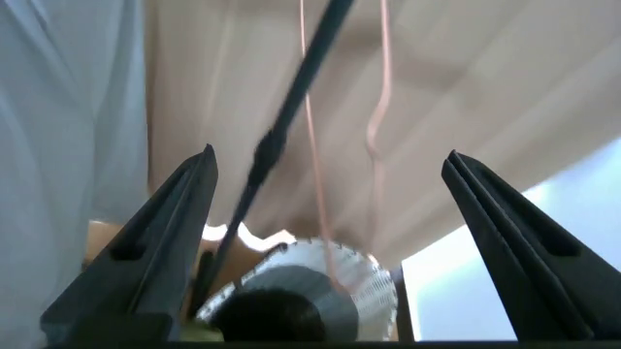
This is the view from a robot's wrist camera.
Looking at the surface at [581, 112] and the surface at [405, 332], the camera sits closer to the surface at [581, 112].
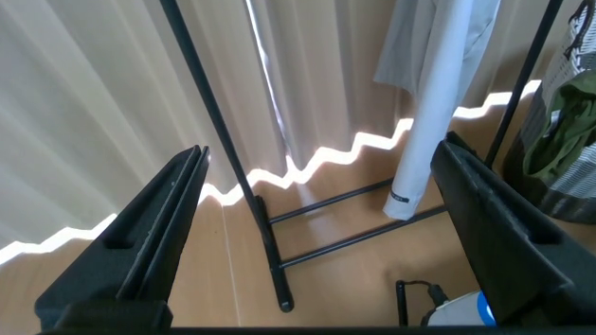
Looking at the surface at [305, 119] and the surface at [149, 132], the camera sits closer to the surface at [149, 132].
